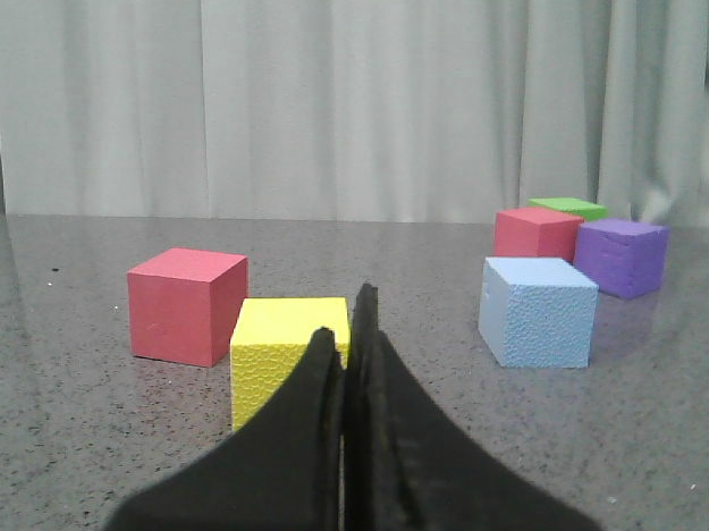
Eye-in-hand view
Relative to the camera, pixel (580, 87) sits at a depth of 28.9 inches.
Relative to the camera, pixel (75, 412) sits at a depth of 12.7 inches.
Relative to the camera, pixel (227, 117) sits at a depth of 29.7 inches.
